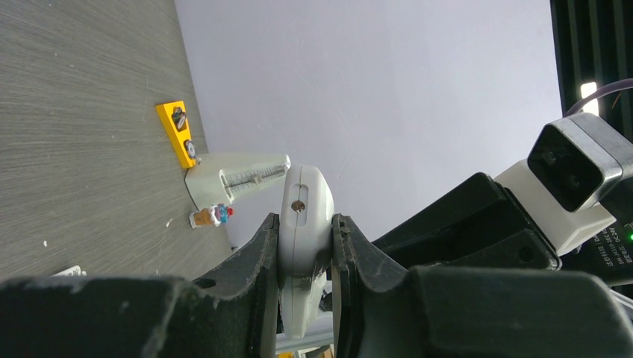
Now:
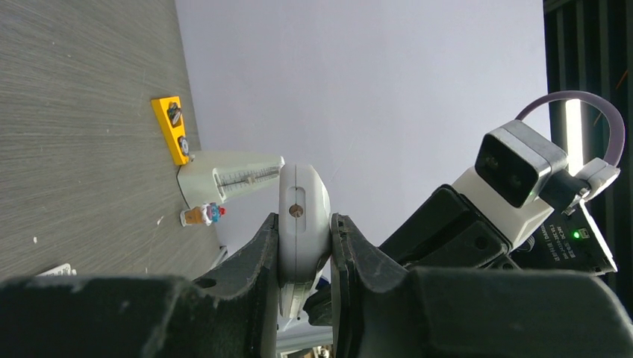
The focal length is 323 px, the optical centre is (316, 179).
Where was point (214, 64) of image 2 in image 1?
[217, 68]
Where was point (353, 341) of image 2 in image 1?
on the gripper
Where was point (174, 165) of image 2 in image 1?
[181, 168]
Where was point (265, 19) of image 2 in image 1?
[265, 19]
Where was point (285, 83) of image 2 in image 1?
[288, 82]
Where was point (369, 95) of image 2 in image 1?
[373, 89]
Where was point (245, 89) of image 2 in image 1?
[249, 91]
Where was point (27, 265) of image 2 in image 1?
[39, 267]
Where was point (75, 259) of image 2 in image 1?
[85, 262]
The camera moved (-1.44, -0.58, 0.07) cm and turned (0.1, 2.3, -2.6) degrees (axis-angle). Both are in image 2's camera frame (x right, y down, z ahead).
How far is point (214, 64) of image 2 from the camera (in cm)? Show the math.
In image 1: (217, 68)
Lens distortion: small
Corrected for the turn = (217, 68) rotated by (-0.1, -2.3, 2.6) degrees = (208, 62)
Parallax in x = 208 - 214 = -6 px, too small to triangulate
Depth ≈ 79.9 cm
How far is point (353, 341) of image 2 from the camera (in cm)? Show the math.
In image 1: it moves with the camera, so can't triangulate
Depth ≈ 7.4 cm
